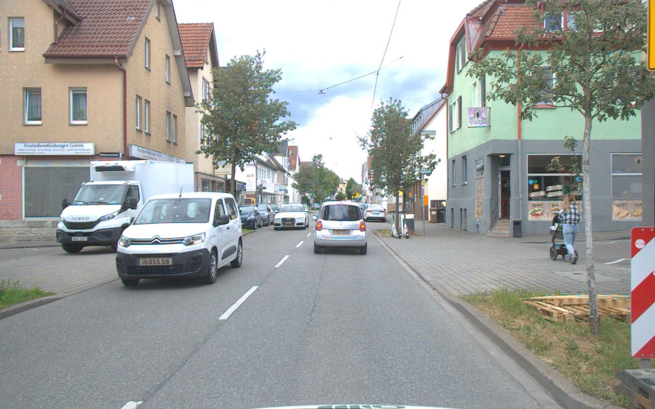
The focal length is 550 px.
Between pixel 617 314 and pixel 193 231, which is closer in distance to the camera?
pixel 617 314

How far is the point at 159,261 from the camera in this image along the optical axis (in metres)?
10.5

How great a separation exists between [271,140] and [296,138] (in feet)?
6.02

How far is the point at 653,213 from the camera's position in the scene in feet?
37.2

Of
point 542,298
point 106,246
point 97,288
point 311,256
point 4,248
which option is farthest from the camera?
point 4,248

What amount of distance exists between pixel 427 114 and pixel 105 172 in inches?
1314

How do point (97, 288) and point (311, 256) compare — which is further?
point (311, 256)

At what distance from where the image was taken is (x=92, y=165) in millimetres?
19267

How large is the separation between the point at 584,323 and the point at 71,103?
2289 cm

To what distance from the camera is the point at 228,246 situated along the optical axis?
39.3ft

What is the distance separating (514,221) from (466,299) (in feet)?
51.4

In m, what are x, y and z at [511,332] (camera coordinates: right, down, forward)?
(2.08, 1.45, 6.38)

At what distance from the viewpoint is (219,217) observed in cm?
1167

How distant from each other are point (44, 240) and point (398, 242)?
14.9 m

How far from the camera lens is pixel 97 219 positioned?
16.9 m

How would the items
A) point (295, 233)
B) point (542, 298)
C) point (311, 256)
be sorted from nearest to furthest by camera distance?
point (542, 298), point (311, 256), point (295, 233)

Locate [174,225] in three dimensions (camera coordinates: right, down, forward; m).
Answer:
(-3.21, 0.46, 11.15)

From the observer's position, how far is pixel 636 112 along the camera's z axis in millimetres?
6576

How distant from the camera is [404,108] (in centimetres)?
2704

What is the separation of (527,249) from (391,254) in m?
4.42

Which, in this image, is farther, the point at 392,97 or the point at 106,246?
the point at 392,97

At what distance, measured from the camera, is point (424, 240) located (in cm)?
2266

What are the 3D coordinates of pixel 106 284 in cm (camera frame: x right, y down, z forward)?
(-454, 159, 1103)
